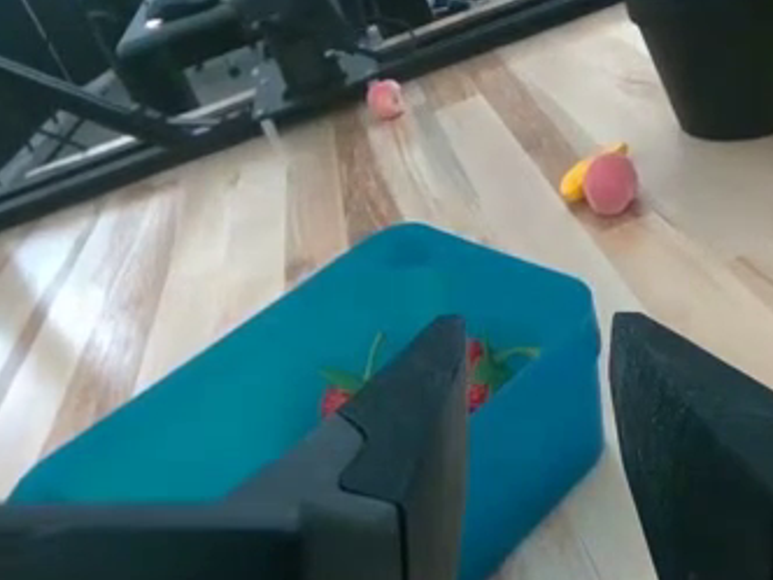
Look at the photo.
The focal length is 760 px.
forward distance from the gripper tips along the gripper's axis to the plant pot at <732, 33> - 32.1 centimeters
the plant pot at <732, 33> left or right of hand - Right
the small ball at <613, 173> side-to-side offset from the jaws - Right: 6.9 centimeters
